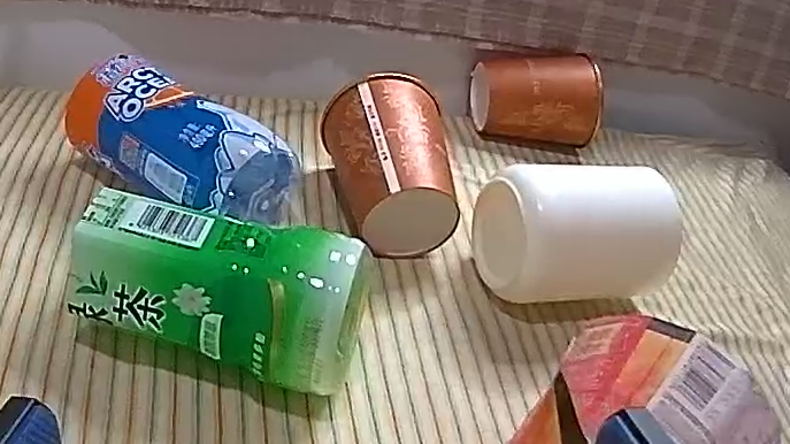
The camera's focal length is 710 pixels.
If the photo were rotated 90 degrees clockwise, which would be further right: the white cup at [554, 229] or the green tea bottle at [267, 301]?
=> The white cup.
Viewed from the camera, which direction does the green tea bottle at [267, 301] move if it trades places with the white cup at [554, 229]: right or left?
=> Right.
From the camera's view, which side of the green tea bottle at [267, 301] faces away from the white cup at [554, 229], right or left, so a sideways reach there won't hit the white cup at [554, 229]?
=> Left.
